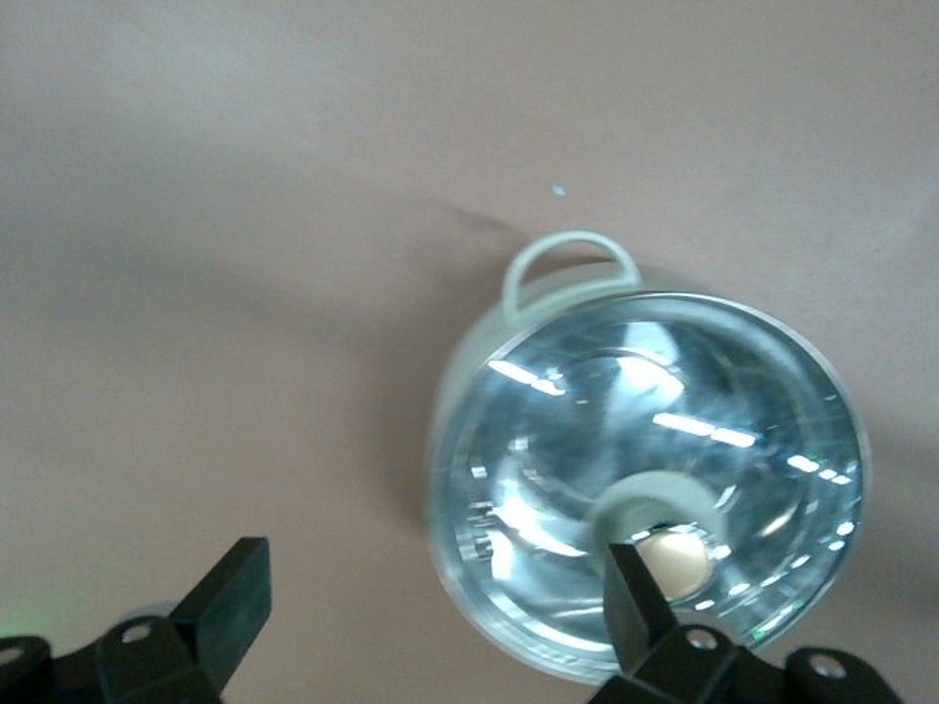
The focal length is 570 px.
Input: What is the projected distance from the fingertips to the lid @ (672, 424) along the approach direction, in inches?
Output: 9.0 inches
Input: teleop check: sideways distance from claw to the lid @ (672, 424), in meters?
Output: right 0.147 meters
